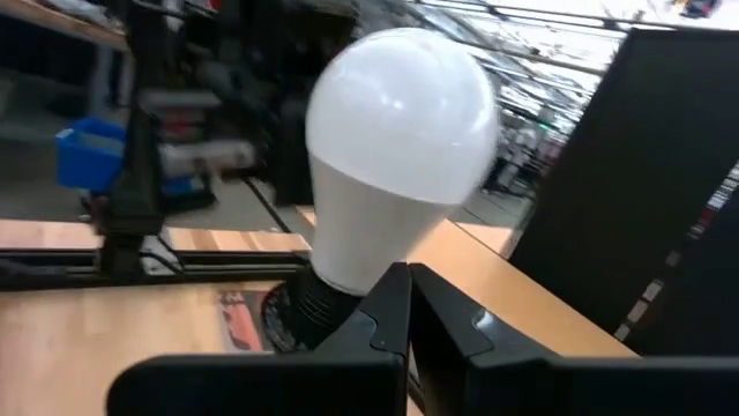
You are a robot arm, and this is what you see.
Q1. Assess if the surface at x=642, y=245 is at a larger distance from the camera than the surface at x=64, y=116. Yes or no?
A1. No.

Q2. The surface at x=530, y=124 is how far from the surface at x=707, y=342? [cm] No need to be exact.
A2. 531 cm.

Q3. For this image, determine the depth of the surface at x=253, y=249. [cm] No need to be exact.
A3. 78 cm.

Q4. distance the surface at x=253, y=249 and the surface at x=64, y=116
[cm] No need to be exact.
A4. 235 cm.

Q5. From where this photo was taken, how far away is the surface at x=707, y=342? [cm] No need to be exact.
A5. 90 cm.

